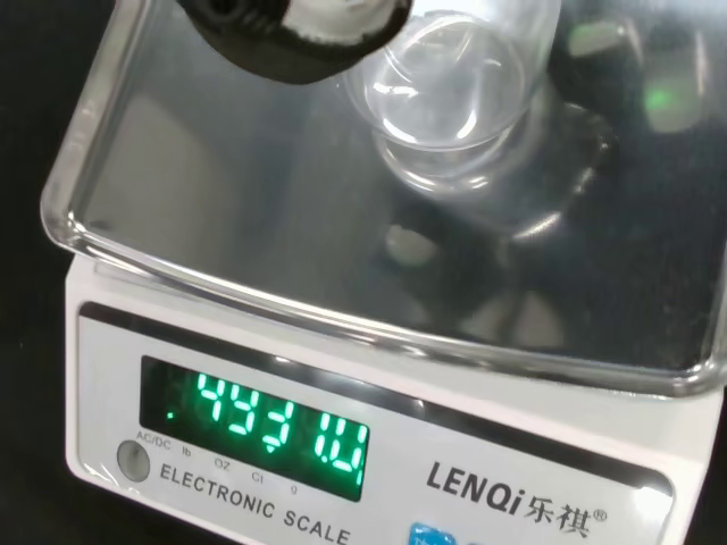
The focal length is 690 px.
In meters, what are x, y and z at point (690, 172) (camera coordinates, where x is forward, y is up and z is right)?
(0.163, 0.024, 0.075)

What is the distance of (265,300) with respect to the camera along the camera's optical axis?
18.1 cm

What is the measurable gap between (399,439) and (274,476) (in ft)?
0.144

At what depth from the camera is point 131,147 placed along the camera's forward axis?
20.4 centimetres

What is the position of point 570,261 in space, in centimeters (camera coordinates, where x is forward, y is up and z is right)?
(16.6, 0.3, 4.9)

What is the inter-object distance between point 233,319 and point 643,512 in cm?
11.9

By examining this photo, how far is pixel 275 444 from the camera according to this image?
20.6cm

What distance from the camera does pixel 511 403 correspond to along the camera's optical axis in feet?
0.575

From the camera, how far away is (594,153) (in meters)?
0.171

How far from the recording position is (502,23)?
0.608 feet

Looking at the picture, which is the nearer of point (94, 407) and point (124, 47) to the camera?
point (124, 47)

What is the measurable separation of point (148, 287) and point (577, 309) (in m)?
0.124

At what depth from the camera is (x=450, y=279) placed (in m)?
0.172

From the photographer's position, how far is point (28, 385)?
27.7cm

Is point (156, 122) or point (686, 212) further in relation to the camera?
point (156, 122)

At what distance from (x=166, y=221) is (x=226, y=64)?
0.050 metres

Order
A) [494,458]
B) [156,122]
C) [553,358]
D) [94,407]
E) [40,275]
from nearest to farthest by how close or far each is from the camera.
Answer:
1. [553,358]
2. [494,458]
3. [156,122]
4. [94,407]
5. [40,275]

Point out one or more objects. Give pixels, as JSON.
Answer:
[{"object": "beaker", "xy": [454, 102]}]
